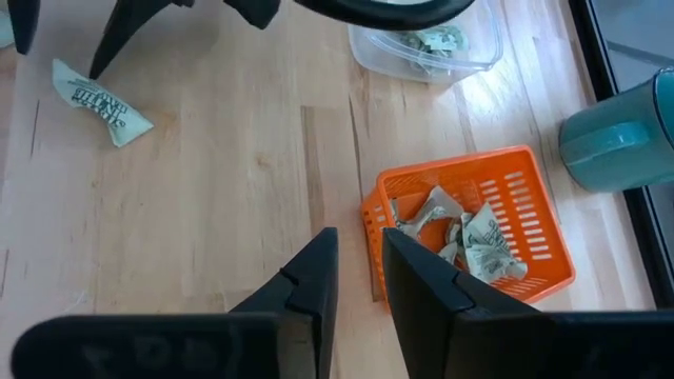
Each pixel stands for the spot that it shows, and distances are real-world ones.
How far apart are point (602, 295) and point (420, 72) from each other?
301 mm

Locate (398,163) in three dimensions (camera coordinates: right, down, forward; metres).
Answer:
(0.055, -0.021, 0.295)

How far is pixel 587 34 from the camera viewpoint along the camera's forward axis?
45.7 centimetres

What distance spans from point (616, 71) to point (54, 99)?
0.60 m

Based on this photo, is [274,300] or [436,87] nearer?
[274,300]

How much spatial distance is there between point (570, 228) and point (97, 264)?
421 mm

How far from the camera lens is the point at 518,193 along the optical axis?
0.29 metres

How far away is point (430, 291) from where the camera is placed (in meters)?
0.07

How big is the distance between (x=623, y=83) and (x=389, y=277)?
524 mm

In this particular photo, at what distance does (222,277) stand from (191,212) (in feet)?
0.15

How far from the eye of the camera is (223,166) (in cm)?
23.8

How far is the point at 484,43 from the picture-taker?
37.5 cm

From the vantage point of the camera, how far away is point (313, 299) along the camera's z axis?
62 millimetres

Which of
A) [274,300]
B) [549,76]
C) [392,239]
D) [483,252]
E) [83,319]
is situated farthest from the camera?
[549,76]

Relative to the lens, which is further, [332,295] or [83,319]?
[332,295]

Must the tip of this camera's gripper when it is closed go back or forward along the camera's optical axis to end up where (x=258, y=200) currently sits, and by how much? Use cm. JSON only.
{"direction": "forward", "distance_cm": 13.2}

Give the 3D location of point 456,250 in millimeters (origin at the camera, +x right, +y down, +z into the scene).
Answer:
(99, 51, 279)

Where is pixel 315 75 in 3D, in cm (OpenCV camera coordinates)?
(-1.6, -9.3, 28.5)

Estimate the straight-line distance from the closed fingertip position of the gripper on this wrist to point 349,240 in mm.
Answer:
153

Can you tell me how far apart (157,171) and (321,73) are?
5.89 inches

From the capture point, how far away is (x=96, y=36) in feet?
0.74

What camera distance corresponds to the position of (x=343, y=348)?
0.24 metres

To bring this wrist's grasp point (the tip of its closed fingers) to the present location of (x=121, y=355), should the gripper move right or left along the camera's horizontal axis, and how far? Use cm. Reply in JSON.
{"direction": "left", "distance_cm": 3.2}

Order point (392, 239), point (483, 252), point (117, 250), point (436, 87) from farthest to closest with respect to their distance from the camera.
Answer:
point (436, 87), point (483, 252), point (117, 250), point (392, 239)

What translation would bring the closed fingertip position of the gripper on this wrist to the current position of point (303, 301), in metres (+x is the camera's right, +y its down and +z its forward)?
(-0.016, 0.002, -0.048)

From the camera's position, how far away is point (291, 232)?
24.5cm
